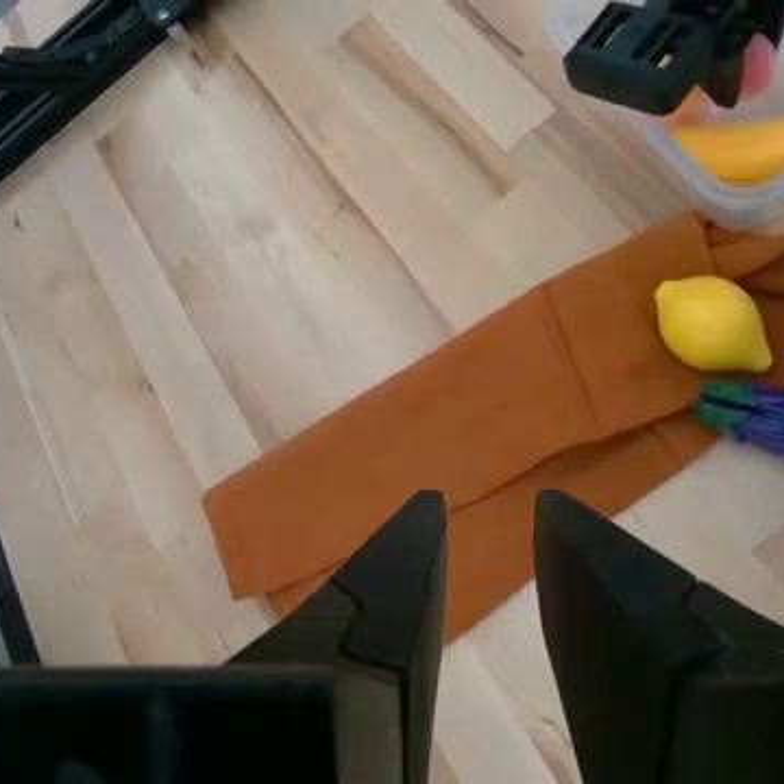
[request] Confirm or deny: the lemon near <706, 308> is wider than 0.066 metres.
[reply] No
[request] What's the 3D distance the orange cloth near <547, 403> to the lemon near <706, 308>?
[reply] 0.091 metres
